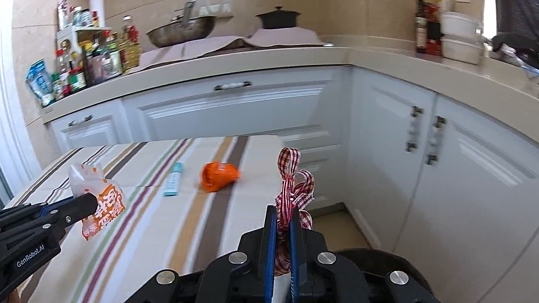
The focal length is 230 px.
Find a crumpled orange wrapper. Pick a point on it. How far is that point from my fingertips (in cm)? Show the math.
Where the fingertips would meet: pixel (285, 219), depth: about 12.9 cm
Crumpled orange wrapper: pixel (219, 176), depth: about 33.8 cm
Forward = object depth - fingertip depth = 33.8 - 12.9 = 20.9 cm
Right of the fingertips: about -9.7 cm
Down from the fingertips: about -0.5 cm
Total distance = sqrt(forward^2 + right^2 + down^2) = sqrt(20.9^2 + (-9.7)^2 + (-0.5)^2) = 23.0 cm
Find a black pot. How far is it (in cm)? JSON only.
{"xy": [277, 17], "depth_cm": 86.4}
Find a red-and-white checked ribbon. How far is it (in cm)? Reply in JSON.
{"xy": [296, 184], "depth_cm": 13.3}
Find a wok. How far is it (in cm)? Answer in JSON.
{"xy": [181, 32], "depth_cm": 73.8}
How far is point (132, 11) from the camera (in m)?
0.90
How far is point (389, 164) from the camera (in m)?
0.66
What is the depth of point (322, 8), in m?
1.09
